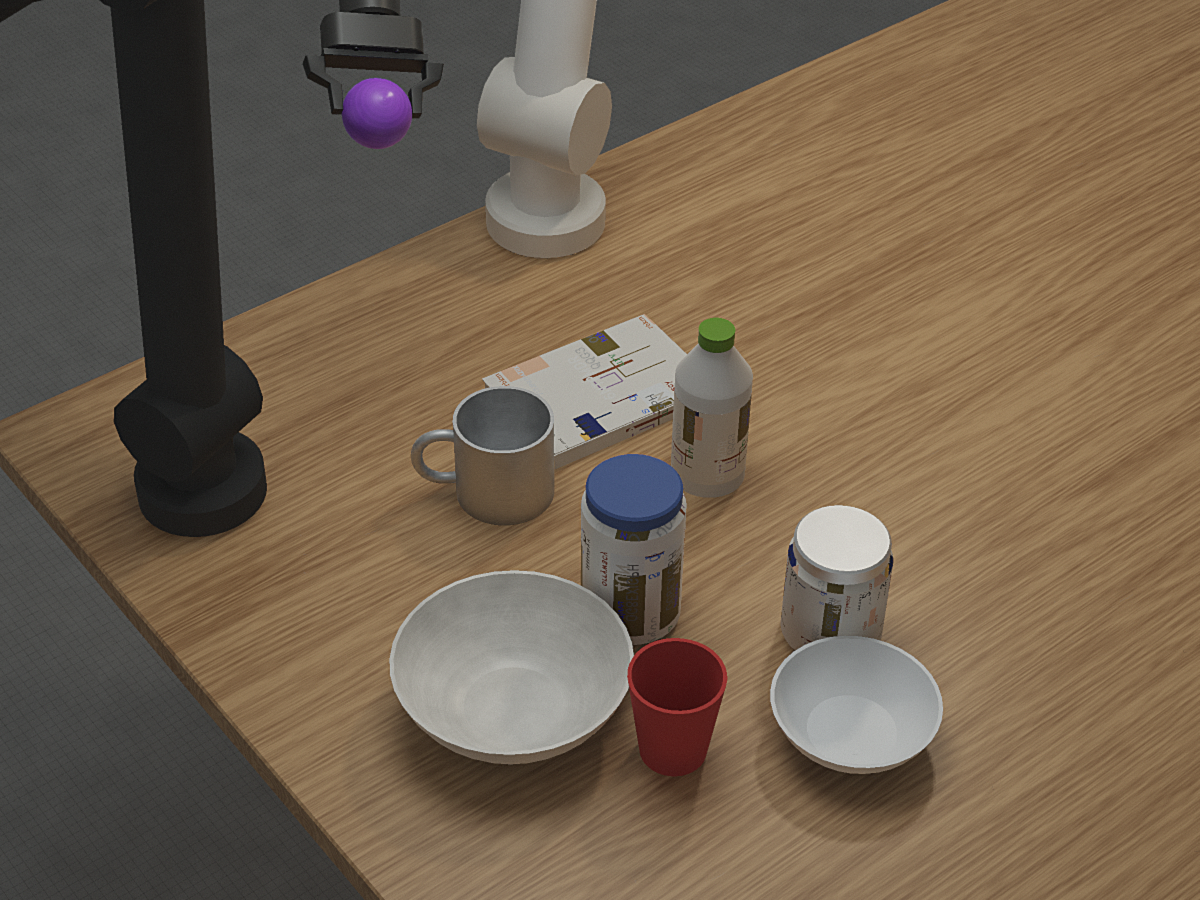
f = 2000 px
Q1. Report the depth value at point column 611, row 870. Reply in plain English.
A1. The picture puts point column 611, row 870 at a depth of 1.43 meters.

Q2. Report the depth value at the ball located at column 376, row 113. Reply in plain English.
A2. The picture puts the ball located at column 376, row 113 at a depth of 1.59 meters.

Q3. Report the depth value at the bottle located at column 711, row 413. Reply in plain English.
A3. The picture puts the bottle located at column 711, row 413 at a depth of 1.65 meters.

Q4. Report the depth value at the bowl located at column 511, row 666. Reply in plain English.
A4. The picture puts the bowl located at column 511, row 666 at a depth of 1.57 meters.

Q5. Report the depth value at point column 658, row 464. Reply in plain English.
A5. The picture puts point column 658, row 464 at a depth of 1.54 meters.

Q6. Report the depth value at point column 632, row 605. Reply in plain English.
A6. The picture puts point column 632, row 605 at a depth of 1.55 meters.

